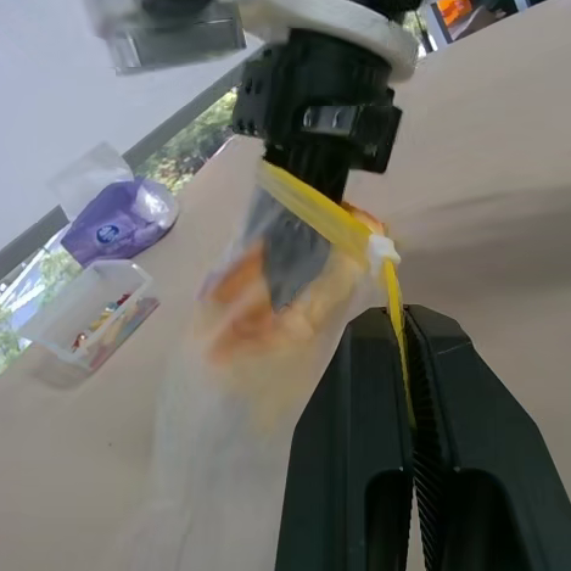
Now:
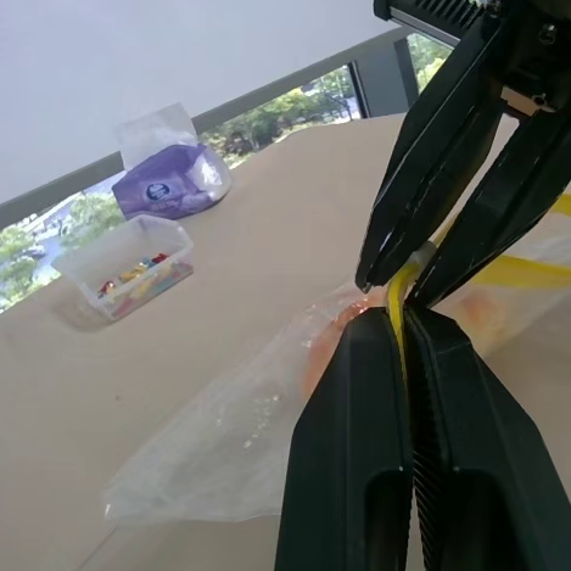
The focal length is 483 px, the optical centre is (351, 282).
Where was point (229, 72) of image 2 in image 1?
[155, 95]
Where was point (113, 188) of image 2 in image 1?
[62, 241]
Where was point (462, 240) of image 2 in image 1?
moved
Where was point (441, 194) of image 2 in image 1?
moved
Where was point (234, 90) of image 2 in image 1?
[165, 112]
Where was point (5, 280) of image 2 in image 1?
out of view
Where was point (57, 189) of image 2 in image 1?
[13, 253]
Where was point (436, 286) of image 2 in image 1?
moved
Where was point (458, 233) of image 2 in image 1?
moved
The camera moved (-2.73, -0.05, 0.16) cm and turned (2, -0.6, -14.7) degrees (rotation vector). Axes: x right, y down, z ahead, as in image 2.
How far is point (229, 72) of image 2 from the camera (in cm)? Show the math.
In image 1: (155, 95)
Lens distortion: small
Without the rotation = (155, 95) rotated by (-2, 0.6, 14.7) degrees = (214, 73)
Parallax in x = 214 − 229 = -15 px
Pixels from centre = 214 − 351 = -137 px
Depth = (focal length × move right − pixels from centre × move ahead) / parallax = (483 × (-2.73) − (-137) × 0.16) / (-15) = (-1318.59 − (-21.92)) / (-15) = -1296.67 / (-15) = 86.4 cm
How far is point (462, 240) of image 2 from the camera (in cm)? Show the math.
In image 1: it moved, so can't triangulate
Depth by eye ≈ 10.3 cm
